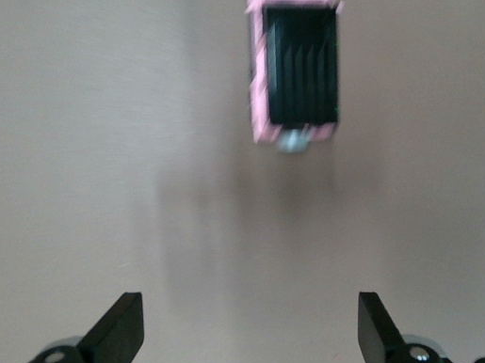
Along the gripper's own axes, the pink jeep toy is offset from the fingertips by 2.0cm right, 13.9cm up and 3.7cm forward.
